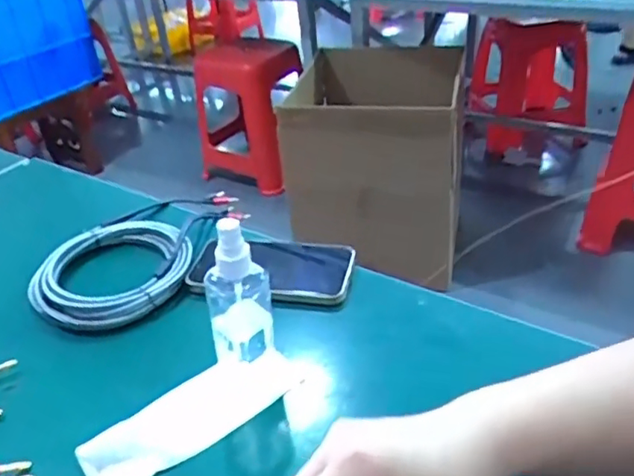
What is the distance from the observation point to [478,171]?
6.632 ft

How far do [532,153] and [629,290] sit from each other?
63.5 cm

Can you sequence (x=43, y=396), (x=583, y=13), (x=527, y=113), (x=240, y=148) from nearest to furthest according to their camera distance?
1. (x=43, y=396)
2. (x=583, y=13)
3. (x=527, y=113)
4. (x=240, y=148)

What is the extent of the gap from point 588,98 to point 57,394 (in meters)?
2.029

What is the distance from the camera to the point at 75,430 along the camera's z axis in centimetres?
43.7

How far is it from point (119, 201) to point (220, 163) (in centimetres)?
143.5

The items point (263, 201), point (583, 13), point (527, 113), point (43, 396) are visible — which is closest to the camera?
point (43, 396)

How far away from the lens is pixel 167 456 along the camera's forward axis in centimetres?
39.4

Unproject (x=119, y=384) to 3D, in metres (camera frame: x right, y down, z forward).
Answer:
(-0.161, 0.120, 0.478)

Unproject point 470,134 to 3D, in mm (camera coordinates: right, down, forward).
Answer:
(570, -384, 2178)

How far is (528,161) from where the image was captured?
199.3 cm

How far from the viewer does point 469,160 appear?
2000 mm

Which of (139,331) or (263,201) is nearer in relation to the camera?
(139,331)

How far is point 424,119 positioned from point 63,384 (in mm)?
1030

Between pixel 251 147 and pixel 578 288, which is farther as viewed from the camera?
pixel 251 147

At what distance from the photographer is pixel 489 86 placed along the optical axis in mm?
2092

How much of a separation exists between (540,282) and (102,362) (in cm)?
125.2

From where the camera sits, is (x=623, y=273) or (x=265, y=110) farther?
(x=265, y=110)

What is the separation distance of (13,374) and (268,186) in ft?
5.879

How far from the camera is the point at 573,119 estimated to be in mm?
2097

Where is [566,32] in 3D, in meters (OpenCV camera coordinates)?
(0.720, -0.593, 1.689)

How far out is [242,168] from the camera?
214.4 cm

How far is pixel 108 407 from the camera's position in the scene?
0.460 m
